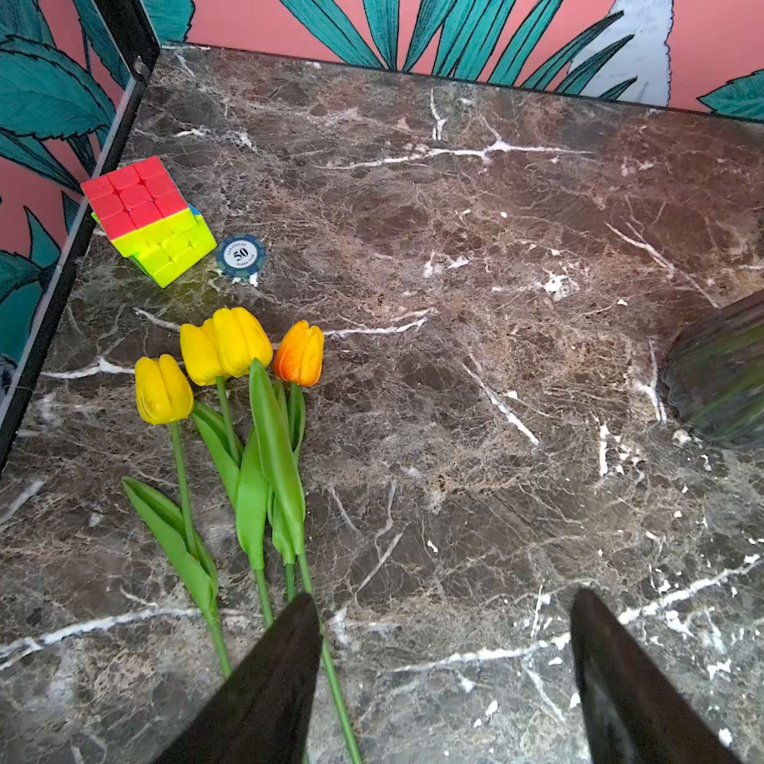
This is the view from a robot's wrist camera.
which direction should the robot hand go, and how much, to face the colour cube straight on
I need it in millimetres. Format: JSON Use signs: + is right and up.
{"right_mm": -204, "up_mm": 34}
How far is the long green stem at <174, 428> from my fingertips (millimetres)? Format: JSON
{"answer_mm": 276}
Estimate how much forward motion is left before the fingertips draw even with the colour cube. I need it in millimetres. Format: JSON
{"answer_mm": 255}
